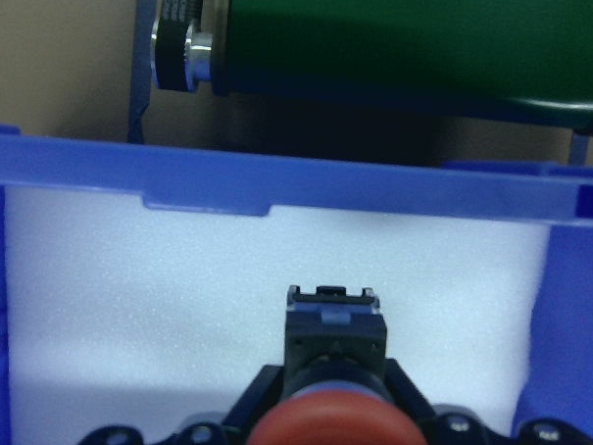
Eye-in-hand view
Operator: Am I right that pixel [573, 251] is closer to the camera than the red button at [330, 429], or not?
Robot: No.
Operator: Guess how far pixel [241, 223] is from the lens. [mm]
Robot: It's 221 millimetres away.
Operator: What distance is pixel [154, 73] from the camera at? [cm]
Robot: Its depth is about 17.0 centimetres.
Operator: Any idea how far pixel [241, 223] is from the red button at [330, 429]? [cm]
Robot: Around 13.2 centimetres.
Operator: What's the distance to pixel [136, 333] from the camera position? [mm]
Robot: 226 millimetres, roughly.
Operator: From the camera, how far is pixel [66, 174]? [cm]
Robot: Maybe 10.4 centimetres.
